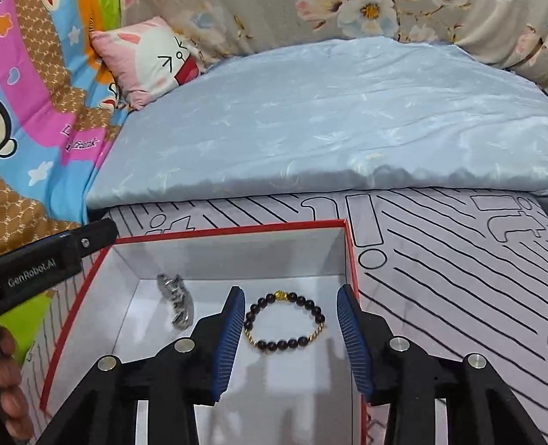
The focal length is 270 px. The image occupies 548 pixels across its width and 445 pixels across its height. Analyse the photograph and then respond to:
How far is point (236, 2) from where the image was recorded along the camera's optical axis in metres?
0.727

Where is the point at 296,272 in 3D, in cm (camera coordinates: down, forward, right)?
(4.4, 23.2, 1.9)

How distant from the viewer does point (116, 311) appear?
0.758 ft

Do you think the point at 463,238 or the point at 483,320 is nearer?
the point at 483,320

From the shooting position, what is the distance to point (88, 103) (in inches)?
22.29

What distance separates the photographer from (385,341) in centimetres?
7.5

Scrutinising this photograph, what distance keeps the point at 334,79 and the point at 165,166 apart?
427 mm

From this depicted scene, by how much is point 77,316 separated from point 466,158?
0.452 meters

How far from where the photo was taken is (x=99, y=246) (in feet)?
0.493

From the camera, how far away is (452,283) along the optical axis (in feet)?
0.628

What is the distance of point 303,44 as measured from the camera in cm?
84.9

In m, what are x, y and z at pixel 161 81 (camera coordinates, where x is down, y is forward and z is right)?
(-0.469, 0.752, -0.381)

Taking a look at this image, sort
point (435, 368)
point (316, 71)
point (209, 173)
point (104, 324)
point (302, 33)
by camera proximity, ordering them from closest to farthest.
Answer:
point (435, 368), point (104, 324), point (209, 173), point (316, 71), point (302, 33)

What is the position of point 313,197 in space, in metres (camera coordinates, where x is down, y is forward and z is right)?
(-0.030, 0.310, 0.046)

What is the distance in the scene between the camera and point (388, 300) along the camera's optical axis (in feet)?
0.652

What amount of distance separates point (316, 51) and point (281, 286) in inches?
33.59

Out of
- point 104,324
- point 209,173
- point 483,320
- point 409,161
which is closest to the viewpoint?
point 483,320

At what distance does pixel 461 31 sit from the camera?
61.6cm

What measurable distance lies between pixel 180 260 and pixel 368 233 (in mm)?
183

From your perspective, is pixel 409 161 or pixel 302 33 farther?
pixel 302 33

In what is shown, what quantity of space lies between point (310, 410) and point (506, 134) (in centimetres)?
46.0

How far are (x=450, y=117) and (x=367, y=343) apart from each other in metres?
0.421

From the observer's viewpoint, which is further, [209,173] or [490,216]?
[209,173]
